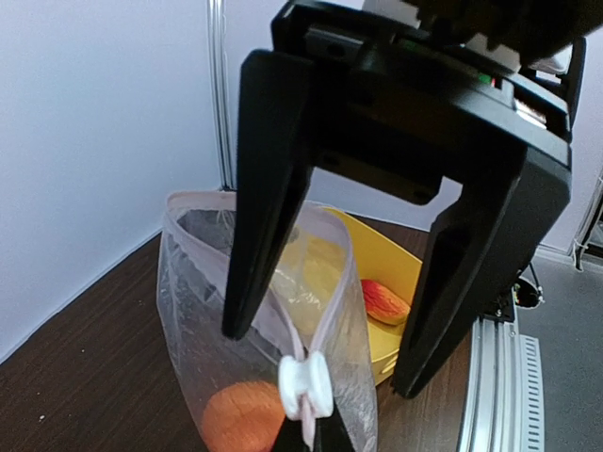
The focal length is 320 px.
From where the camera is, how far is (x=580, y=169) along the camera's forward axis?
53.7cm

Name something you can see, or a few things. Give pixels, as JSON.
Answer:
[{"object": "zipper", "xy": [193, 201]}]

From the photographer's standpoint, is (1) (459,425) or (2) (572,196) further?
(2) (572,196)

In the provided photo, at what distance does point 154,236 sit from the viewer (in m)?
0.70

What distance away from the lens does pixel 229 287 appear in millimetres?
84

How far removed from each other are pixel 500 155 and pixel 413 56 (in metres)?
0.04

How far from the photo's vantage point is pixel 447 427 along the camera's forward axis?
1.089ft

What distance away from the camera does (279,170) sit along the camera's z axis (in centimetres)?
7.6

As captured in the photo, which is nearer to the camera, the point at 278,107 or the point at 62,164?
the point at 278,107

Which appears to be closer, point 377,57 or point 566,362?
point 377,57

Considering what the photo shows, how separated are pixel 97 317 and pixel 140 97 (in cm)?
47.3

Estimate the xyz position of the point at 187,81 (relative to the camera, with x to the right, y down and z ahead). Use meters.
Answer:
(-0.313, -0.394, 0.706)

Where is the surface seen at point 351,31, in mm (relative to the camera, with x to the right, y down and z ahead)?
(13, -61, 81)

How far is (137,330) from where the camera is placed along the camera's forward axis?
0.46 meters

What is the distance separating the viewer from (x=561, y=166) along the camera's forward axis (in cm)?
6.7

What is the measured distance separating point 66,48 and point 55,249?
38.2 centimetres

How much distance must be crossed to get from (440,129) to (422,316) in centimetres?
5.9

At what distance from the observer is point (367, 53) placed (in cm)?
7.3
